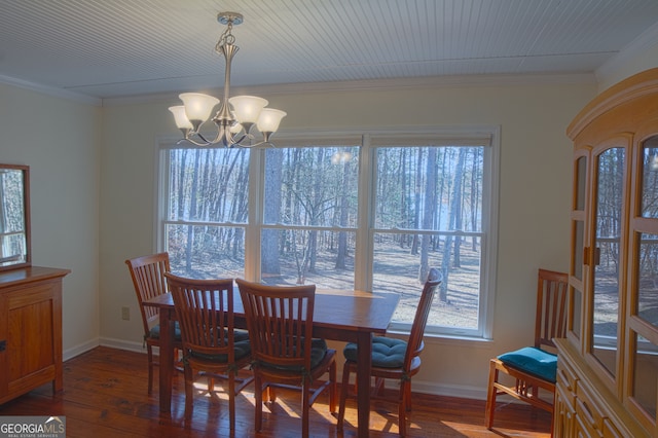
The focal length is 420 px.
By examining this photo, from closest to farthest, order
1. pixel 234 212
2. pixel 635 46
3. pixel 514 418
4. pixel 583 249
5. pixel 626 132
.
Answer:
1. pixel 626 132
2. pixel 583 249
3. pixel 635 46
4. pixel 514 418
5. pixel 234 212

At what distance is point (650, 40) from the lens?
2242 mm

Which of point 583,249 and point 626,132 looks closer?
point 626,132

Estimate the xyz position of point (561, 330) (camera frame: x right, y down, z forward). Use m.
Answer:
(1.61, 0.77, 2.88)

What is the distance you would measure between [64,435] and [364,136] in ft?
9.53

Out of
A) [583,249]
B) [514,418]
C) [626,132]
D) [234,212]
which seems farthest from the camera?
[234,212]

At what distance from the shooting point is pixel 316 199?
3.54 meters

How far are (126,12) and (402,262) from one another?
250 cm

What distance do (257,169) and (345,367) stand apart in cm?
185

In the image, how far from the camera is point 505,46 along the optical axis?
8.25 feet

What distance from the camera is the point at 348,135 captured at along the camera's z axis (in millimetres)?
3393

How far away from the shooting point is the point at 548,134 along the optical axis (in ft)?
10.00

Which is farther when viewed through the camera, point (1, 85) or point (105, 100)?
point (105, 100)

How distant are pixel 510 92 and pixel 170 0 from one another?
2.38 meters

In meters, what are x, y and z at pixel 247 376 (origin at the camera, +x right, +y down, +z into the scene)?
(-0.68, 1.31, 3.47)

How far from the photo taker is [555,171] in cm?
304

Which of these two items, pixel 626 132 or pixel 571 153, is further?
pixel 571 153

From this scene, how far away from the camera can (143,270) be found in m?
3.25

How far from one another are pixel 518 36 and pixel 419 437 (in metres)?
2.49

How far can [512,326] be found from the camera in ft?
10.3

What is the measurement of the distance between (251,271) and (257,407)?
51.0 inches

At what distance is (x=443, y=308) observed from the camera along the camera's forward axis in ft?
11.0

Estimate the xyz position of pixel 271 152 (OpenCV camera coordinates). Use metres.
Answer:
(-0.50, -0.58, 3.64)
